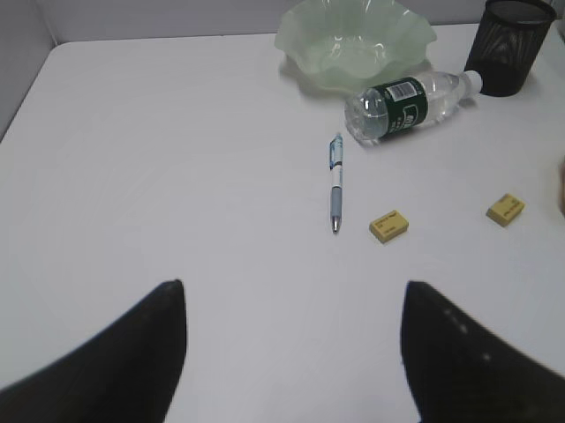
A grasp on the bottle requires a jaw opening of about 55 millimetres.
The span of the yellow eraser at [391, 225] from edge to edge is 23 millimetres.
In the real world, the longest dimension of the bottle is about 177 millimetres.
The bottle sits 486 millimetres from the camera.
